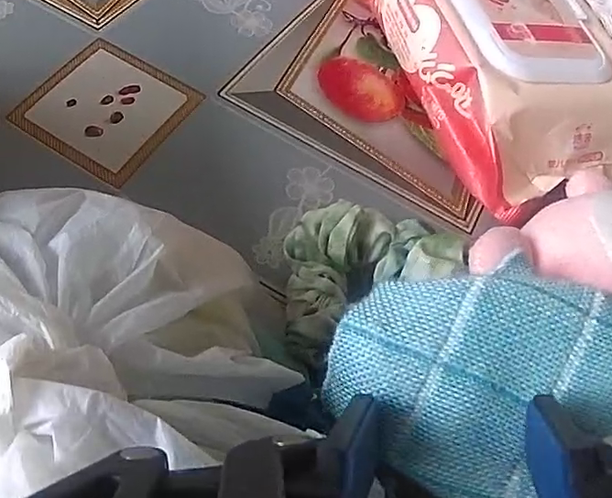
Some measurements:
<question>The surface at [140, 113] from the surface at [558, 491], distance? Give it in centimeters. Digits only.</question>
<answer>24.2</answer>
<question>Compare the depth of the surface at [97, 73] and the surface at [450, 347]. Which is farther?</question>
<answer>surface at [97, 73]</answer>
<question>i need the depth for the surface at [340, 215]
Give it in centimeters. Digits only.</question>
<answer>24.5</answer>
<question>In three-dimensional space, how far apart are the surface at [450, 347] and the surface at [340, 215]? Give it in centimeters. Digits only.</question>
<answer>11.2</answer>
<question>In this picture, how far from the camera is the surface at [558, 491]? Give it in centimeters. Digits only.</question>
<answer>9.9</answer>
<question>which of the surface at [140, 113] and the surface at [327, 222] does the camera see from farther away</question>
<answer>surface at [140, 113]</answer>
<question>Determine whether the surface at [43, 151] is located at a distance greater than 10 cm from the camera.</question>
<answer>Yes</answer>
